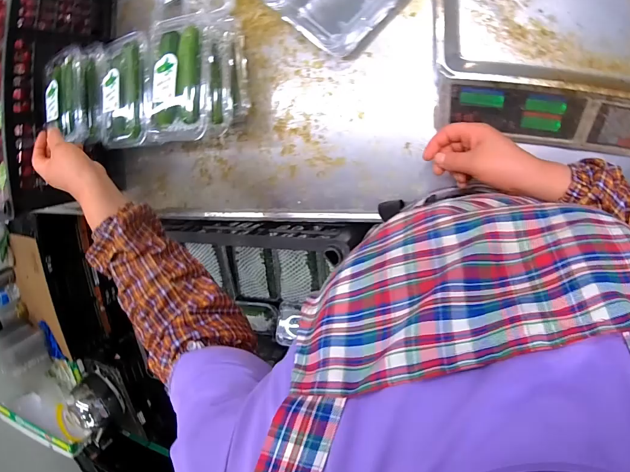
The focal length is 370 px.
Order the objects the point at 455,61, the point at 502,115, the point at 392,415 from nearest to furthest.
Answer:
the point at 392,415
the point at 455,61
the point at 502,115

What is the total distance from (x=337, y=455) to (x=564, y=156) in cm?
46.1

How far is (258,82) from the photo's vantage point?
54.9 centimetres

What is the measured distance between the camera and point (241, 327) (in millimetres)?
392

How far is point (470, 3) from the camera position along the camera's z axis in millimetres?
332

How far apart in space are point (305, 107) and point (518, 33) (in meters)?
0.32

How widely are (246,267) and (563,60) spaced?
0.71 meters

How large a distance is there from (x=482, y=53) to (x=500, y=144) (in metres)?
0.11

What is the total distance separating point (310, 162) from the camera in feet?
1.82

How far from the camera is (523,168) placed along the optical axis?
32.0 centimetres

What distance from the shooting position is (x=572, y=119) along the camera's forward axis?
1.203ft

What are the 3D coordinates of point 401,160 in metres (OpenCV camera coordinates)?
(0.122, -0.107, 0.506)

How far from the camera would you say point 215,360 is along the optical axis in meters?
0.31

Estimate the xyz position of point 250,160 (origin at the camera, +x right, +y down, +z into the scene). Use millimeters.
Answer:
(-105, -122, 588)

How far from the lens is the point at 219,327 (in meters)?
0.37

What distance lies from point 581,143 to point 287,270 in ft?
1.95

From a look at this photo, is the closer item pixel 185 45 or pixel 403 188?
pixel 185 45

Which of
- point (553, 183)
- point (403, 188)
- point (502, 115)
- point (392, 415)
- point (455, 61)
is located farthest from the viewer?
point (403, 188)

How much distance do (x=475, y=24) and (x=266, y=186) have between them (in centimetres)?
39.2

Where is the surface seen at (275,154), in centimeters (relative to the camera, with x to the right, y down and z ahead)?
(-6.4, -12.7, 56.9)

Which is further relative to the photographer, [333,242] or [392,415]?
[333,242]

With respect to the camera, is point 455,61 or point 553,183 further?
point 455,61

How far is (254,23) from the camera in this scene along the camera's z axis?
0.52 meters
